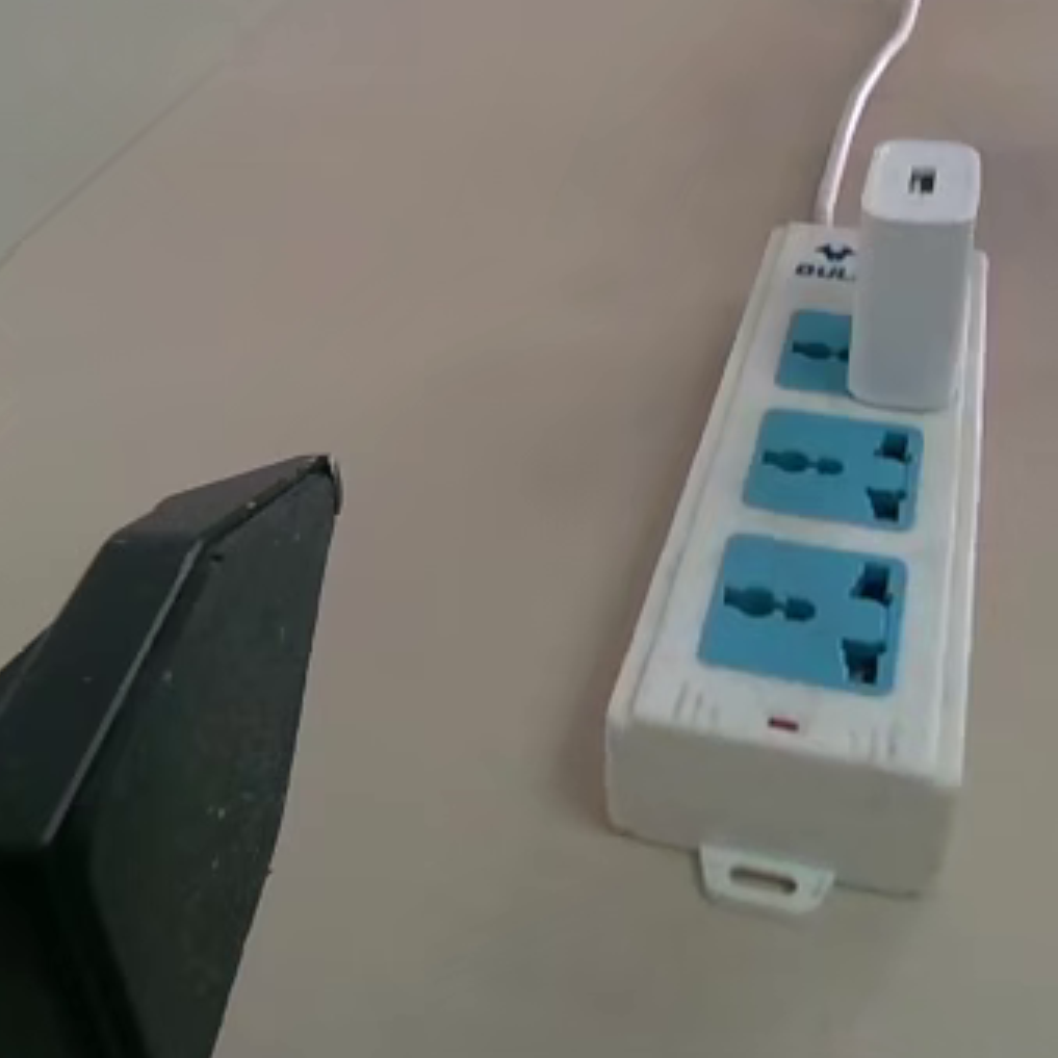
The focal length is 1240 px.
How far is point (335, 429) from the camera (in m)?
0.321
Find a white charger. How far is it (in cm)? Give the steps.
Position in the image: (919, 201)
Endpoints: (858, 270), (964, 279)
Span in the image = sqrt((964 - 858)^2 + (279 - 270)^2) = 106 px
Physical span: about 2.2 cm
Distance from the camera = focal length * physical span / span in the image = 1240 * 2.2 / 106 = 25.7 cm
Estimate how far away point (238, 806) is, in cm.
7.8
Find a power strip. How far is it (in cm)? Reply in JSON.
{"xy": [788, 700], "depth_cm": 20.2}
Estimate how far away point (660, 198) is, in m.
0.415
